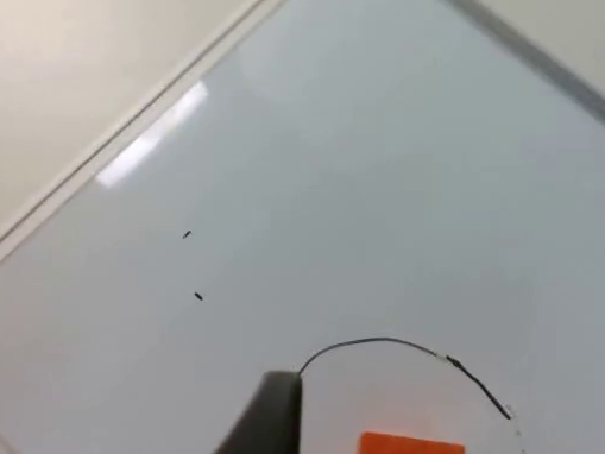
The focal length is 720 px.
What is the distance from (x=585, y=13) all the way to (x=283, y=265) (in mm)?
252

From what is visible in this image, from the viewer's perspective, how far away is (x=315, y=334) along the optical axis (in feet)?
1.320

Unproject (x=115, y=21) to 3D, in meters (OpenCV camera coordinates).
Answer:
(-0.120, -0.133, 0.476)

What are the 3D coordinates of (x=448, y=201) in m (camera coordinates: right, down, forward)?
(0.086, -0.015, 0.422)

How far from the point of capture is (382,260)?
16.25 inches

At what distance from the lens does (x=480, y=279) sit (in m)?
0.407

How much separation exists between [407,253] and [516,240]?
6.3cm

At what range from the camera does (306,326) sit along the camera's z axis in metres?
0.404

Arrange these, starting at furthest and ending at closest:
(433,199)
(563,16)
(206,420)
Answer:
1. (563,16)
2. (433,199)
3. (206,420)

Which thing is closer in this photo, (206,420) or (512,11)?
(206,420)

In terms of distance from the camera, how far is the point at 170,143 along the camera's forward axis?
44.3 cm

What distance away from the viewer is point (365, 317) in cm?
40.3

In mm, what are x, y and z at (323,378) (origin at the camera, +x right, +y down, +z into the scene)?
(12, 83, 395)

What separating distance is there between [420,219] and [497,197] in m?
0.047

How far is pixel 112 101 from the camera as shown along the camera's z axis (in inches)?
18.08

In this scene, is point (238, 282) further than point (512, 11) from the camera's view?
No

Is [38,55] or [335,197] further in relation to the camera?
[38,55]

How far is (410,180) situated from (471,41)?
10.1 centimetres

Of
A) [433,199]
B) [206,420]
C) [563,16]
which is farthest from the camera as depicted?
[563,16]

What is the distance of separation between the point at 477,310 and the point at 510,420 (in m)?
0.060

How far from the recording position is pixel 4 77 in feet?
1.536

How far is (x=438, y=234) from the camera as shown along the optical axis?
0.416 m
